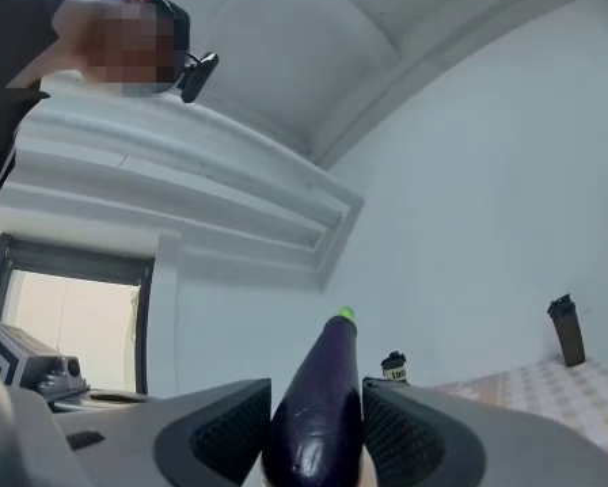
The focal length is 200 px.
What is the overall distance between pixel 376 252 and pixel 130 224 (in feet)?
4.288

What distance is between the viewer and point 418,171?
1.096 metres

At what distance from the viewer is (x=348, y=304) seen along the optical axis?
125.7 cm

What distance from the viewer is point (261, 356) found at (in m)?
0.932

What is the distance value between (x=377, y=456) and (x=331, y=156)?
6.764 feet

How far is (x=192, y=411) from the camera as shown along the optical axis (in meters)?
0.054

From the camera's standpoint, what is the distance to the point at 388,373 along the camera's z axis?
65.5 centimetres

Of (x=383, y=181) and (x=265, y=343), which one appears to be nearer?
(x=265, y=343)

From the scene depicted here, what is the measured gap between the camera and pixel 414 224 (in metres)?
1.044

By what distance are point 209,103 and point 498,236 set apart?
2322 millimetres

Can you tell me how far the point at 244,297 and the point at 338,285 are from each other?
63.6 cm

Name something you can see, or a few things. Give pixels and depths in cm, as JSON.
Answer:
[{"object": "dark purple eggplant", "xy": [319, 403], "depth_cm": 8.3}]

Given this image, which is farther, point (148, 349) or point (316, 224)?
point (316, 224)

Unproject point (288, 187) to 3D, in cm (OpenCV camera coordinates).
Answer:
(-9.2, -32.7, 120.7)

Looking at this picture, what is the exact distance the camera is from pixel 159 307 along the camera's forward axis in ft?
2.370

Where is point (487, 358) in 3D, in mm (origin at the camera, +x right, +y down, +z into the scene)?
(768, 448, 576)

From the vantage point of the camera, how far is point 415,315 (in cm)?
89.5

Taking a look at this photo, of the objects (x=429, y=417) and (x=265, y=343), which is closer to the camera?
(x=429, y=417)
